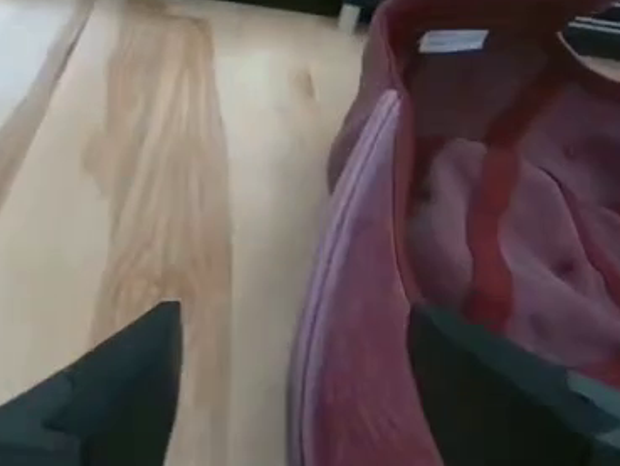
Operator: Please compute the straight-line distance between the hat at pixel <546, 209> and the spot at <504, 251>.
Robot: 36 mm
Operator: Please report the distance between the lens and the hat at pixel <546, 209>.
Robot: 240 mm
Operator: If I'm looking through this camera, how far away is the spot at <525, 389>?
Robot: 73 mm
